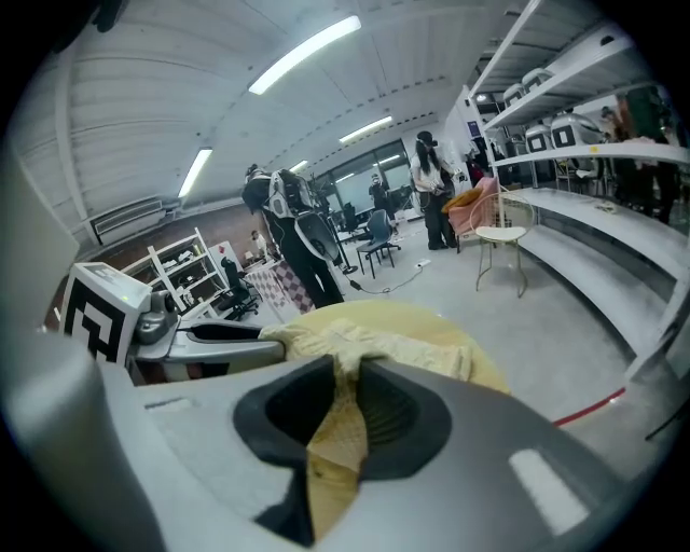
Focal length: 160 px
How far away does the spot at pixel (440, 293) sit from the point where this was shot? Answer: around 139.5 centimeters
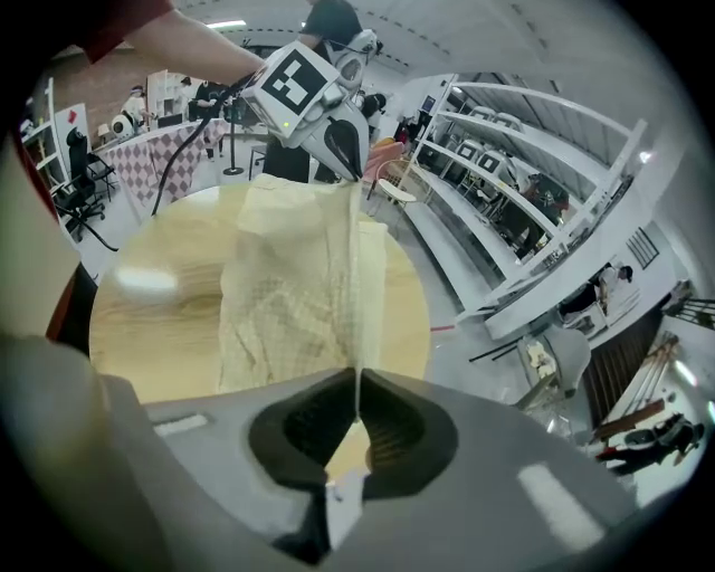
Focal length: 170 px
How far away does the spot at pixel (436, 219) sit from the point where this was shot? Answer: around 217.7 centimeters
